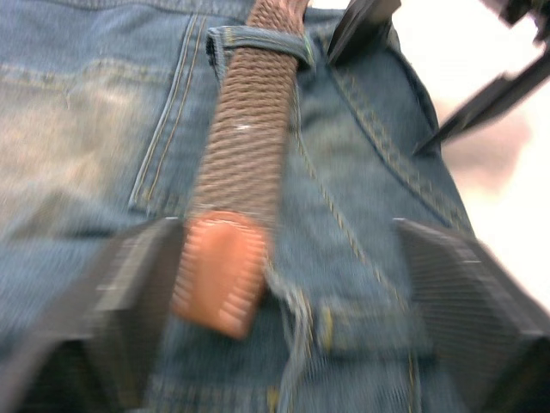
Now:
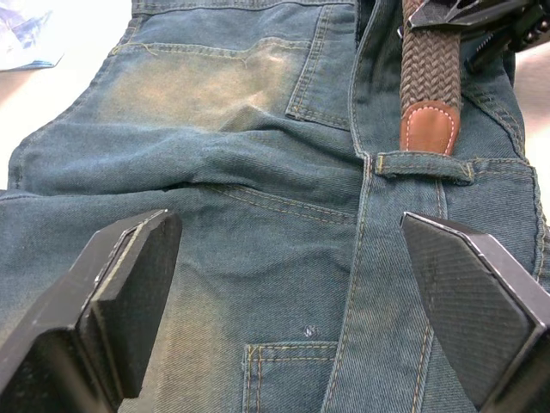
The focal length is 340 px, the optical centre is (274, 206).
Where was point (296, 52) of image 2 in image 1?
[149, 88]
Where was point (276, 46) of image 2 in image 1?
[116, 75]
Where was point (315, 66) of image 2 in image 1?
[181, 113]
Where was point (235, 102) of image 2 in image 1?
[45, 171]
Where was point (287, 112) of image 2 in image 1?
[131, 204]
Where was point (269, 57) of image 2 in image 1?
[104, 95]
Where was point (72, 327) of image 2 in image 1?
on the gripper
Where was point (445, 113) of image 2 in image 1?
moved
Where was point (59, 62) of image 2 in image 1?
out of view
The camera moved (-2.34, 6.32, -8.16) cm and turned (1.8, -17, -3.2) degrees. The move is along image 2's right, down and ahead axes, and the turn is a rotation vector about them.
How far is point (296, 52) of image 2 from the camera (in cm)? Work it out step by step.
Match in image 1: (149, 88)
Lens distortion: small
With the camera's turn undone = (149, 88) rotated by (-1.8, 17, 3.2) degrees = (262, 103)
Shift in y = 103 - 52 = 51 px
Pixels from centre = 103 - 206 = -103 px
Depth = (focal length * move down - pixels from centre * move ahead) / shift = (340 * 6.32 - (-103) * (-8.16)) / 51 = (2148.8 - 840.48) / 51 = 1308.32 / 51 = 25.7 cm
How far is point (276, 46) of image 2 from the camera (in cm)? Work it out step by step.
Match in image 1: (116, 75)
Lens distortion: small
With the camera's turn undone = (116, 75) rotated by (-1.8, 17, 3.2) degrees = (234, 92)
Shift in y = 92 - 46 = 46 px
Pixels from centre = 92 - 206 = -114 px
Depth = (focal length * move down - pixels from centre * move ahead) / shift = (340 * 6.32 - (-114) * (-8.16)) / 46 = (2148.8 - 930.24) / 46 = 1218.56 / 46 = 26.5 cm
